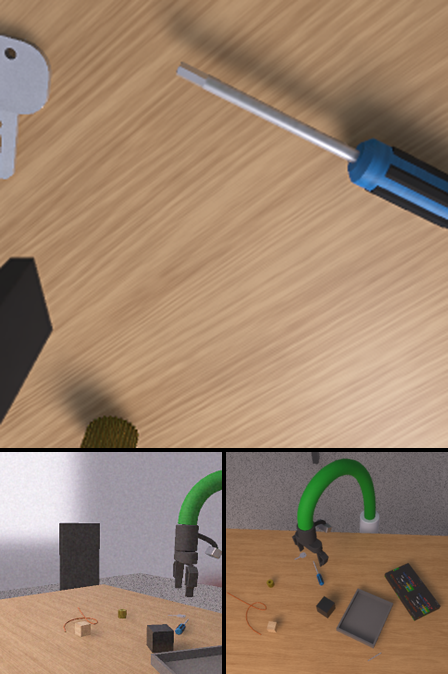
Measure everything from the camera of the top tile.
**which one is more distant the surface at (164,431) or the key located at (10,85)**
The surface at (164,431), by depth.

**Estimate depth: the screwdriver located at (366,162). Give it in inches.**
7.6 in from the camera.

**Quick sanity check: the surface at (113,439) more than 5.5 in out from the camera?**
yes

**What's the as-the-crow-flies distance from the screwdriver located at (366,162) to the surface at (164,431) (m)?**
I'd say 0.184 m.

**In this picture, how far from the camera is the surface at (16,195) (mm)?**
Estimated at 232 mm.

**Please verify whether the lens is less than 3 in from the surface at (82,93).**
no

